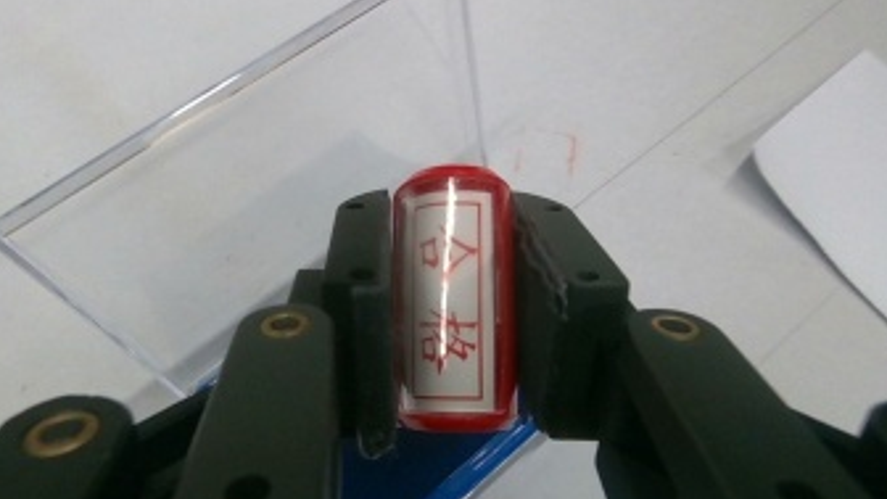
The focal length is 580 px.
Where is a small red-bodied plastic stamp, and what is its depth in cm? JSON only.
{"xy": [452, 228], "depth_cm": 10.2}
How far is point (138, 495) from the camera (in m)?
0.066
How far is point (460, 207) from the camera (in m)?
0.102
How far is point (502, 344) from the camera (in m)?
0.101
